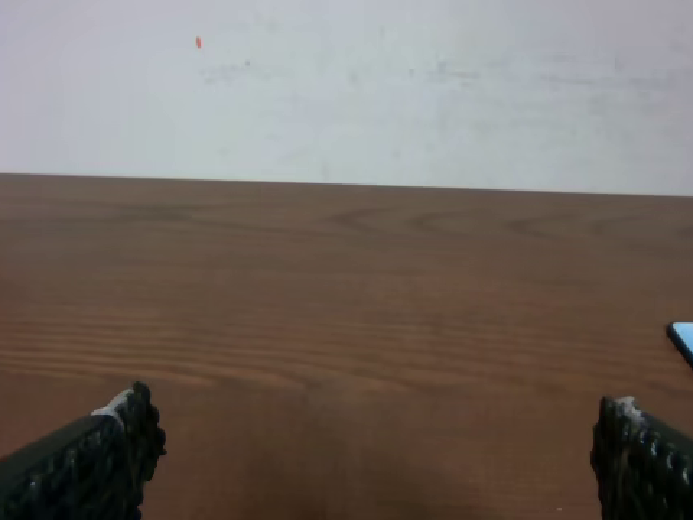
(1) Between the surface at x=396, y=262 and the surface at x=259, y=143, which is nearer the lens? Tell me briefly.
Solution: The surface at x=396, y=262 is nearer.
(2) The surface at x=117, y=449 and the surface at x=96, y=340: which one is nearer to the camera? Tell me briefly.
Solution: I'd say the surface at x=117, y=449.
(3) The surface at x=194, y=80: less than 100 centimetres from camera? True or false?
Solution: True
(4) how far away is the surface at x=683, y=299 from the camera in this shot
Tell me briefly.
Solution: Looks like 40.0 centimetres.
(5) Work out how far the surface at x=583, y=249 is from the camera's viewpoint. Tell me briefly.
Solution: The depth is 47.6 centimetres.
(6) How distant is the surface at x=117, y=449 from the surface at x=683, y=299? Tell me briefly.
Solution: I'd say 46.6 centimetres.
(7) Distance, the surface at x=259, y=143 to the surface at x=396, y=262? Tell me briefly.
Solution: Estimated: 26.1 centimetres.
(8) What's the spatial distance between the surface at x=194, y=80 and the surface at x=583, y=249? Tell me briefly.
Solution: About 48.1 centimetres, straight-line.
